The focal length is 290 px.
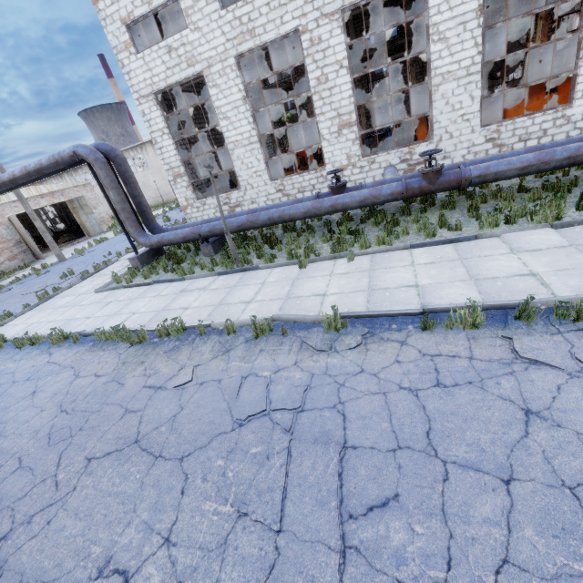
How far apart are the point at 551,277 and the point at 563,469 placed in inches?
145

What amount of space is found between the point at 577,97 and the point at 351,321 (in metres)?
12.3

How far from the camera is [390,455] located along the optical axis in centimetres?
325

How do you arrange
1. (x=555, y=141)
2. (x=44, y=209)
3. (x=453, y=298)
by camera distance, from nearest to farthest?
1. (x=453, y=298)
2. (x=555, y=141)
3. (x=44, y=209)

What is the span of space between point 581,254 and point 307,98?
2782 centimetres

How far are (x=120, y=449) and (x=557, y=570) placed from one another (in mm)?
5061

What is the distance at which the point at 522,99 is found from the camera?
12.8m

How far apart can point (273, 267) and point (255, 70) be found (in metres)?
27.2

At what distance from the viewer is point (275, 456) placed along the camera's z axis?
3.57m

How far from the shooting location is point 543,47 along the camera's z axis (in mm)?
21719

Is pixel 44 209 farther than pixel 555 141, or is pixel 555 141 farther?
pixel 44 209

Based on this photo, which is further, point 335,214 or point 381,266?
point 335,214

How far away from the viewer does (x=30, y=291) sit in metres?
15.3

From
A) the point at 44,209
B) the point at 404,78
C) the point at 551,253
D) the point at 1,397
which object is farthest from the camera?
the point at 44,209

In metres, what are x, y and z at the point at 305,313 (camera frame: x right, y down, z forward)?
(0.31, 0.48, 6.32)

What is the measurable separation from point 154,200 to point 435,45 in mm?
39849

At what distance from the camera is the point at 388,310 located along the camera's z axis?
5379 millimetres

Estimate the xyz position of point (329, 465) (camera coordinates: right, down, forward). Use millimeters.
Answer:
(428, 1974, 3299)

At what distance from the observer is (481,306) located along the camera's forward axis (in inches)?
173

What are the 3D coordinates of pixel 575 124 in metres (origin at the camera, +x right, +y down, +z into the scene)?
(10.27, -6.05, 10.55)

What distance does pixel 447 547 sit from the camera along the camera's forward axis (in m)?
2.47

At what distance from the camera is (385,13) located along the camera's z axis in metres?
23.5

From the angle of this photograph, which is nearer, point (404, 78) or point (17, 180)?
point (17, 180)
